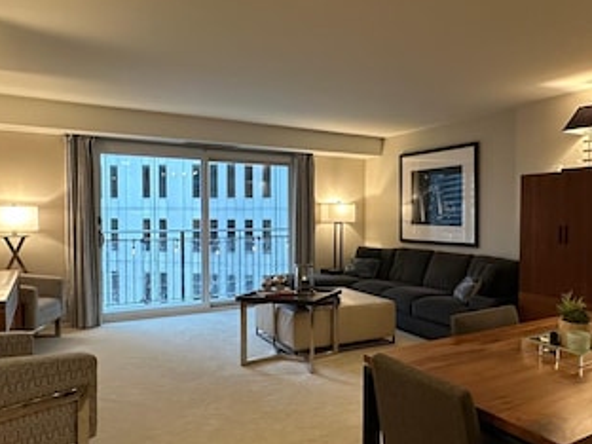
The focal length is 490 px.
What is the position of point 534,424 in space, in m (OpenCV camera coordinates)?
(0.64, 0.55, 1.22)

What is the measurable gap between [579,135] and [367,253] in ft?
11.3

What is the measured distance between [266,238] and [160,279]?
60.7 inches

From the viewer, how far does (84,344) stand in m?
5.21

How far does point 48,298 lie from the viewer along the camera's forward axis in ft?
17.5

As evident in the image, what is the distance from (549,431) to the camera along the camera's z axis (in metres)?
1.16

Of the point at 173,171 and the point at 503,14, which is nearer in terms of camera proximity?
the point at 503,14

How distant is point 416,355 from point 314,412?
1.55 metres

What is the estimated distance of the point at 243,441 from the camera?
2.89 metres

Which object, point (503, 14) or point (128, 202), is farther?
point (128, 202)

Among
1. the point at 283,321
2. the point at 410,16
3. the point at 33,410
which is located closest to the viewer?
the point at 33,410

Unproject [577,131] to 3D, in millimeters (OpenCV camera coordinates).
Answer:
(2375, -756, 3792)

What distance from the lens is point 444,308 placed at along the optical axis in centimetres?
460

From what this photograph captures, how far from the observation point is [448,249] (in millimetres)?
5972

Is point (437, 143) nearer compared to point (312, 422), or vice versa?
point (312, 422)

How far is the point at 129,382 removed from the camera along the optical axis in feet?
13.2

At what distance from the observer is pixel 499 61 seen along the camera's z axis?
11.5ft

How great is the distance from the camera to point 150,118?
5.81 metres

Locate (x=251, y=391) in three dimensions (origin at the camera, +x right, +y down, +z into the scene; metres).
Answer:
(-0.29, 1.26, 3.67)

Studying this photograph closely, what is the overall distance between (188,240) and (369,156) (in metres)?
2.85

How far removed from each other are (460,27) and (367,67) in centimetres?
103

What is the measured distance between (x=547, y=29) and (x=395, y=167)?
4110 millimetres

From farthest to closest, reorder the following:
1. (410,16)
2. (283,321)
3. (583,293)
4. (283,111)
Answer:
(283,111) → (283,321) → (583,293) → (410,16)
